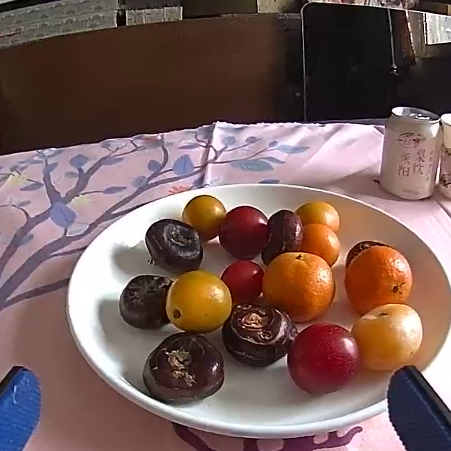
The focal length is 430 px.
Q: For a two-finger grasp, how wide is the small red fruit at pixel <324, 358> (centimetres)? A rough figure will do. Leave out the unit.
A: 4
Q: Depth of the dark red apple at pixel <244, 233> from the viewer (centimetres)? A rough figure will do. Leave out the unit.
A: 32
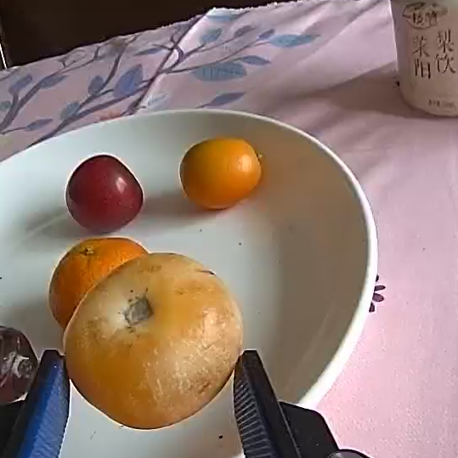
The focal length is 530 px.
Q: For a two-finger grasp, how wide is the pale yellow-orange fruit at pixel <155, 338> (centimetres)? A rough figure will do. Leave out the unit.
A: 4
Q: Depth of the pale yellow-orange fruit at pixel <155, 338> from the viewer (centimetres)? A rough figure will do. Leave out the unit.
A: 11
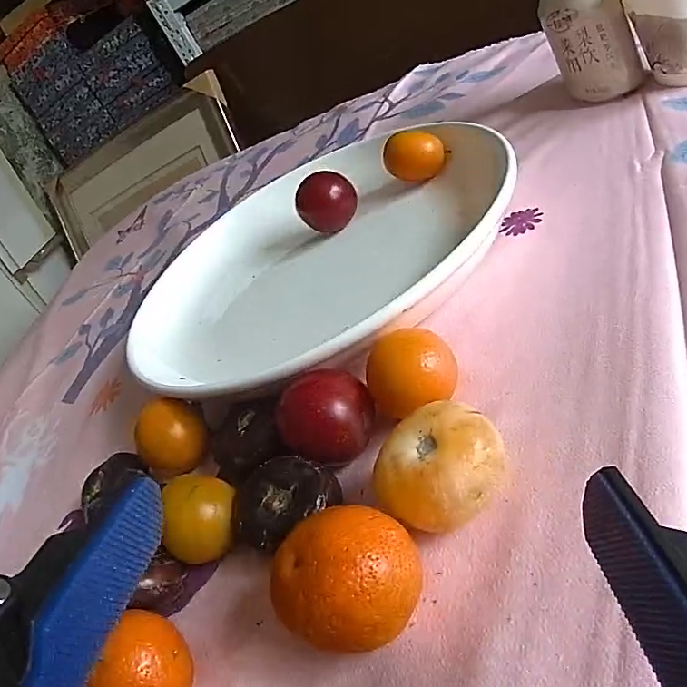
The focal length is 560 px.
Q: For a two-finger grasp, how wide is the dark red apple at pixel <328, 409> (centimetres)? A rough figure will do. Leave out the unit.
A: 4
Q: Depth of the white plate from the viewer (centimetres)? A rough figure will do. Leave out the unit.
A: 35
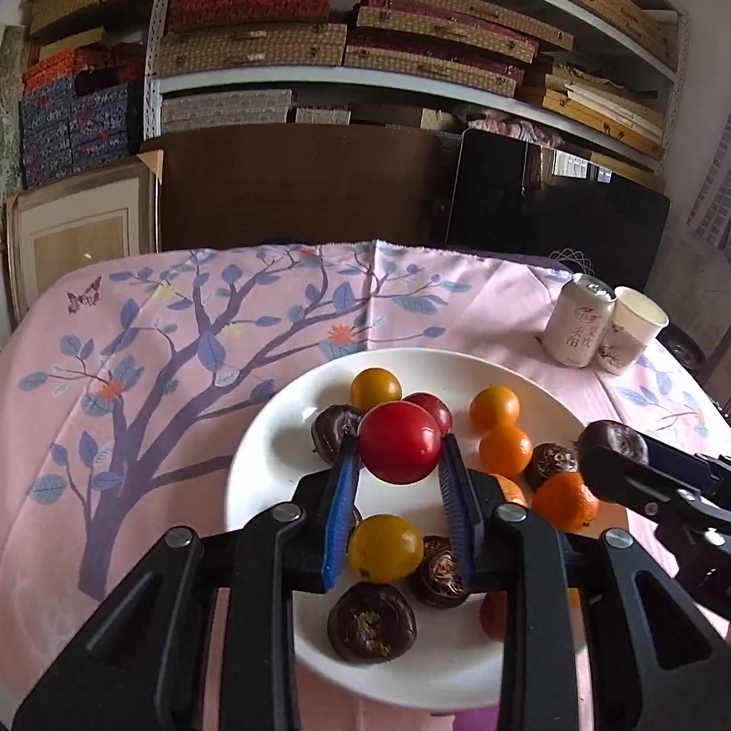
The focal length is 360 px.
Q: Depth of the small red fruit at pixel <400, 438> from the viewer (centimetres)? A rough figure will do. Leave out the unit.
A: 11
